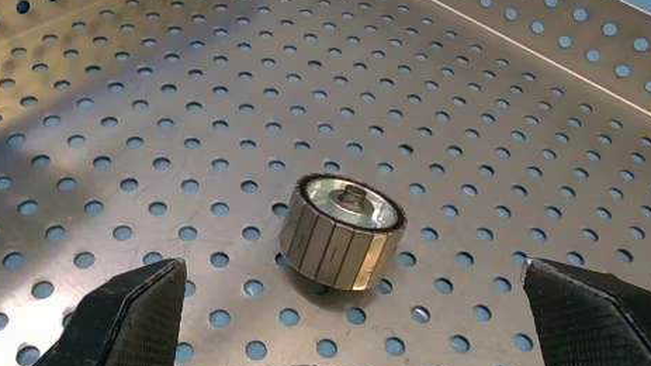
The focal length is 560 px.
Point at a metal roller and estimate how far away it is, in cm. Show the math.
Position in the image: (342, 231)
Edges: (286, 215), (395, 251)
Size in pixels = sqrt((395 - 286)^2 + (251 - 215)^2) = 115 px
True size: about 3.5 cm
Depth = focal length * true size / size in pixels = 560 * 3.5 / 115 = 17.0 cm
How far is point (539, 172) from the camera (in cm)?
23.1
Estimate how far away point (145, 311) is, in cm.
8.1
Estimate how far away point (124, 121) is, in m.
0.218
